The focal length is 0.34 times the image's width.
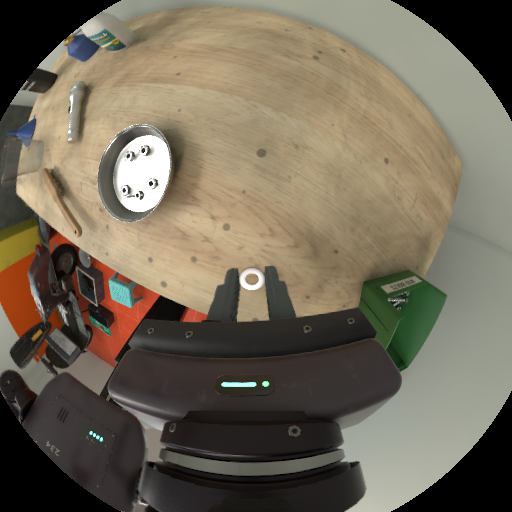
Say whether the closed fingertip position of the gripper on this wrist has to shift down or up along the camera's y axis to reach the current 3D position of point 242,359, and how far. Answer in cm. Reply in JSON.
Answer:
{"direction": "down", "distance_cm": 1.8}

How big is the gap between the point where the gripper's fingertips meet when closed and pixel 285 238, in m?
0.124

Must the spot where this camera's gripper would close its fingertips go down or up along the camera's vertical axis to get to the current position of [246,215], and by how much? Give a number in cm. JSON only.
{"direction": "up", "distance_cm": 7.9}

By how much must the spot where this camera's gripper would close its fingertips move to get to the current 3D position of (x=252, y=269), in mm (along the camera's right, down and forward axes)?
(0, -7, -6)

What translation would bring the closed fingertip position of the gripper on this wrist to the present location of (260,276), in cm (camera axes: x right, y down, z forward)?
(0.8, 0.0, -0.3)

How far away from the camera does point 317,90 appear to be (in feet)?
0.574

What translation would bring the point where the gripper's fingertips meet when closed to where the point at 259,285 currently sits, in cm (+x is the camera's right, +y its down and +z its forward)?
(0.7, 0.9, 0.1)

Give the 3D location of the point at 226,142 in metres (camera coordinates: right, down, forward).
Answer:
(-0.043, -0.164, 0.212)

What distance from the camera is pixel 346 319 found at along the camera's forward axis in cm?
6.7

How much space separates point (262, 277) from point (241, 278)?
19 mm

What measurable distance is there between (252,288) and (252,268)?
2.1cm

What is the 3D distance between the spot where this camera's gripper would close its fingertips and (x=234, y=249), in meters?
0.117

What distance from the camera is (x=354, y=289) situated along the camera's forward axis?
30.4 centimetres

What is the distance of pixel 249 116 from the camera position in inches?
7.76

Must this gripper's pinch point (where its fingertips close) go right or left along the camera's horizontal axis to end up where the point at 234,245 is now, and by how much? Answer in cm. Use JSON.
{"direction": "left", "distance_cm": 3.0}

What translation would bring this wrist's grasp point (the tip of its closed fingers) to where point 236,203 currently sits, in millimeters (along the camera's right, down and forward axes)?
(-25, -96, 84)

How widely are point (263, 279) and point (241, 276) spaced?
0.021m

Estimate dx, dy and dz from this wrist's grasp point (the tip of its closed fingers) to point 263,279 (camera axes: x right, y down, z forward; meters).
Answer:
(0.011, 0.003, -0.002)

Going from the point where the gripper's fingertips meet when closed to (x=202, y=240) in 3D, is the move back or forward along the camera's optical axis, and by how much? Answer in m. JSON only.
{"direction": "forward", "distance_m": 0.103}

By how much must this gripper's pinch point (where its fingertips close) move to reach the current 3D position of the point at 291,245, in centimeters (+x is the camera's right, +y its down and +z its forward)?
(6.0, -3.6, 10.8)
